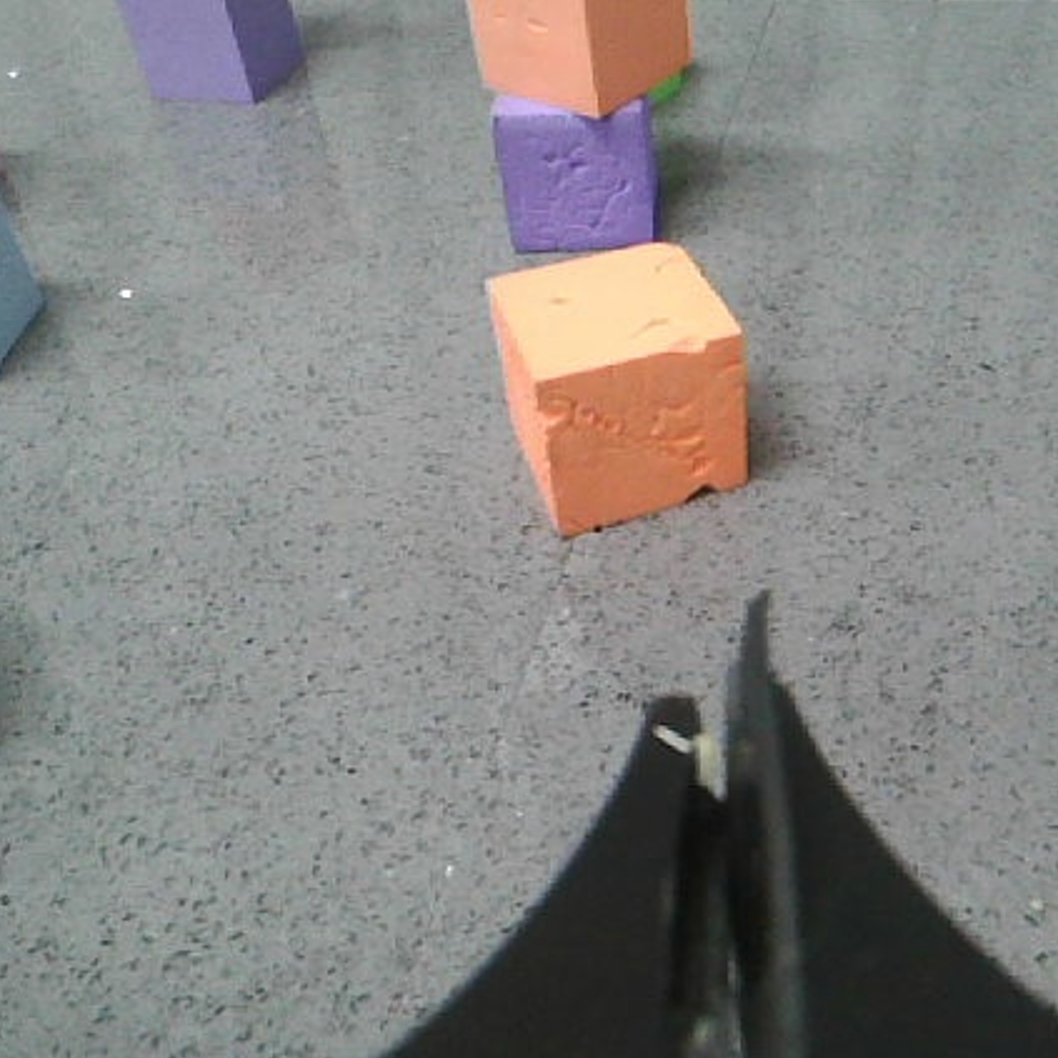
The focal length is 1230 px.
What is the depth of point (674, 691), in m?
0.33
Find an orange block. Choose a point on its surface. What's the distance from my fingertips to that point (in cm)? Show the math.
Where the fingertips would meet: pixel (731, 787), depth ~ 11.7 cm
Orange block: pixel (621, 341), depth ~ 35.0 cm
Forward = object depth - fingertip depth = 35.0 - 11.7 = 23.3 cm
Right of the fingertips ~ -2.5 cm
Down from the fingertips ~ -6.3 cm
Straight-line distance = sqrt(forward**2 + right**2 + down**2) = sqrt(23.3**2 + (-2.5)**2 + (-6.3)**2) = 24.3 cm
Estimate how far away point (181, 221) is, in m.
0.54
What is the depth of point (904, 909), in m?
0.08
